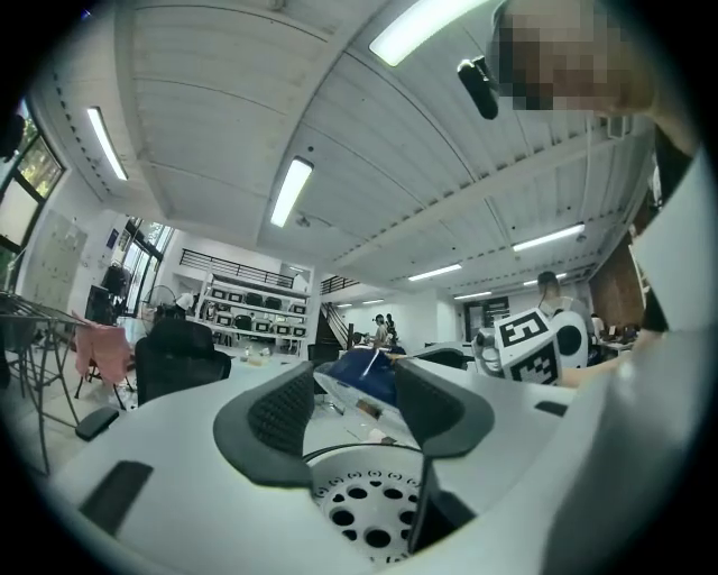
Q1. What distance separates the point at (370, 257) from the camera, in cm?
A1. 371 centimetres

Q2. Would you say the point at (380, 198) lies more than 100 centimetres from where the camera is? True or false?
A2. True

Q3. Need depth of the point at (303, 197) from the camera. (Unit: cm)
A3. 213 centimetres

Q4. Give me the depth of the point at (349, 320). (Unit: cm)
A4. 624 centimetres

Q5. What's the distance to the point at (419, 201) from the camera position, in cm?
A5. 207 centimetres

